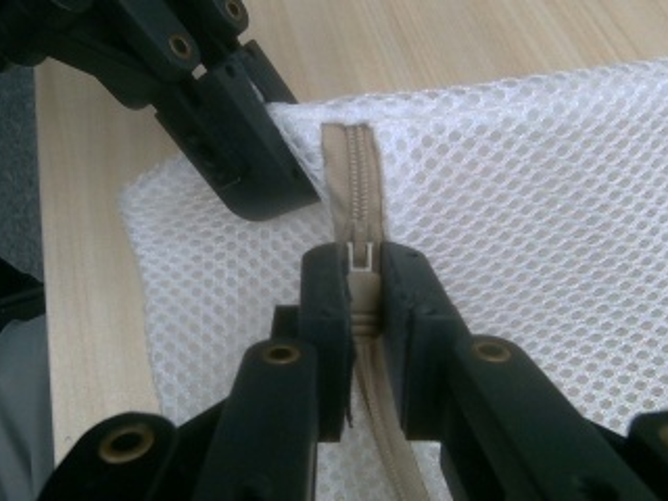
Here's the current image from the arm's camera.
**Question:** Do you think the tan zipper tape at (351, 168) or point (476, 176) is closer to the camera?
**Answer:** the tan zipper tape at (351, 168)

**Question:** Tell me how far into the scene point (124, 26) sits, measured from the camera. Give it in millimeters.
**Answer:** 89 millimeters

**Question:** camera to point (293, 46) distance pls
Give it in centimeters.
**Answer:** 17.9 centimeters

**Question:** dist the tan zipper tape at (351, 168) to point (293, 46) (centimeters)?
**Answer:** 10.7 centimeters

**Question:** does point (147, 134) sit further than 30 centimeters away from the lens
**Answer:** no

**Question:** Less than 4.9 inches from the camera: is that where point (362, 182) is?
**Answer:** yes

